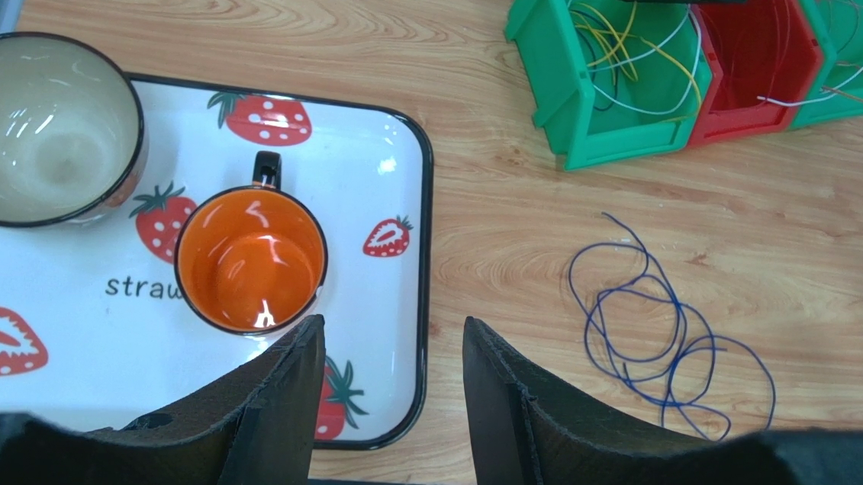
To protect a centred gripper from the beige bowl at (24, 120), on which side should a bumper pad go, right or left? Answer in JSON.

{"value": "left"}

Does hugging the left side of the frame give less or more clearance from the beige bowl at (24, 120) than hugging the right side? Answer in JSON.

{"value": "less"}

